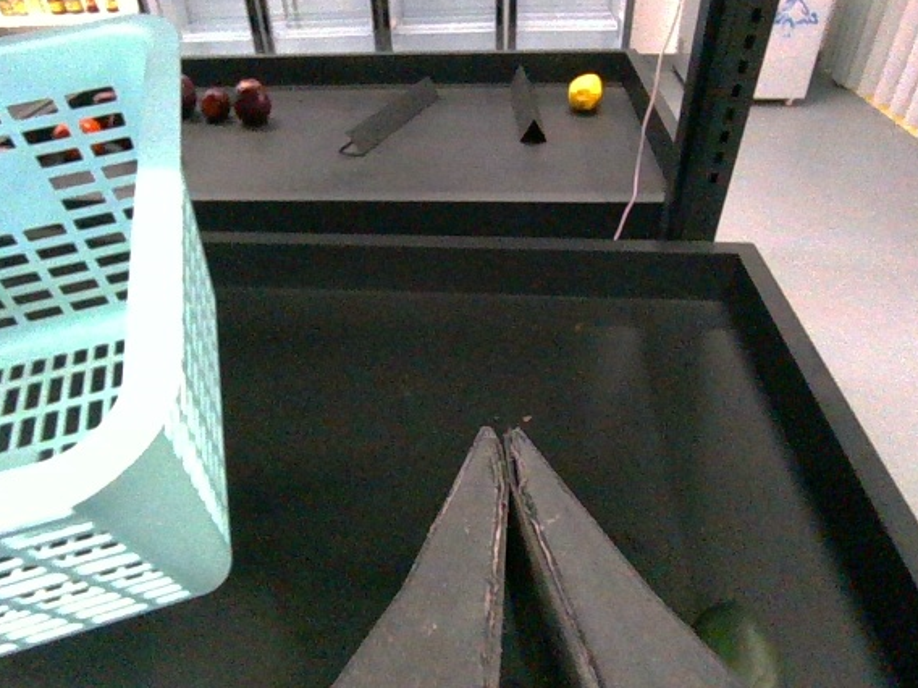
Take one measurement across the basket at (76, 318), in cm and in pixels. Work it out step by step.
Real size ≈ 30.2 cm
Opposite edges: (81, 26), (81, 630)
Size in the image = 630 − 26 = 604 px
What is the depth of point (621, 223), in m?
0.833
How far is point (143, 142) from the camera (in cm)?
26.4
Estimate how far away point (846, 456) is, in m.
0.514
